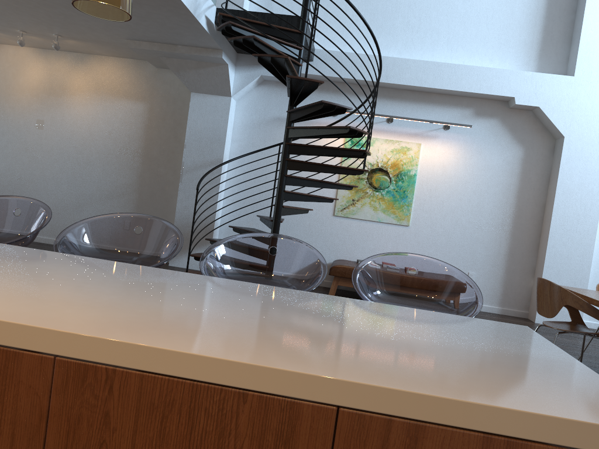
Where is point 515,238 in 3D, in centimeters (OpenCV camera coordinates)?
(305, 20, 735)

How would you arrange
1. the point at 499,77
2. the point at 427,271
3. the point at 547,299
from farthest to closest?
the point at 499,77
the point at 547,299
the point at 427,271

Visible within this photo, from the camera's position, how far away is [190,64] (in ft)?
23.4

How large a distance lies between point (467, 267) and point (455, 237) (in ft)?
1.50

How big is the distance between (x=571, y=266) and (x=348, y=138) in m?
3.52

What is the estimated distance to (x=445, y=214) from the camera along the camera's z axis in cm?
744

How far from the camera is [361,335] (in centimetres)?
132

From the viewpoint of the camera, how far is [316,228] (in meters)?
7.65

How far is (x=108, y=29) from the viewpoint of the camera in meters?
6.48

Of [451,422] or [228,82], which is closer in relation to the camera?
[451,422]

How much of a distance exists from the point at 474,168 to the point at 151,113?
485 cm

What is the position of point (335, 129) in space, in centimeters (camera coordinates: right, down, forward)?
(39, -103, 563)

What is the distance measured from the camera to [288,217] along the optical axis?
7692 mm

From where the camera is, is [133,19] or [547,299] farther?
[133,19]

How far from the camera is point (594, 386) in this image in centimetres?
115

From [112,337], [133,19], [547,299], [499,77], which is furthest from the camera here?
[499,77]

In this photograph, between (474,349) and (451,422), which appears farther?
(474,349)

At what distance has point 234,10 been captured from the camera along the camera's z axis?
20.3 feet

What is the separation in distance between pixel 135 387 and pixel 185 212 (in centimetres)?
670

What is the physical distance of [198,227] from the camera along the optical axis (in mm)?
7535

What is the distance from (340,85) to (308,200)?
207 cm

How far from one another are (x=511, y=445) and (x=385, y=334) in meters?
0.48

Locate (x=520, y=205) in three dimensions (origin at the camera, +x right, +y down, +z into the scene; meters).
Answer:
(3.13, -0.27, 7.33)
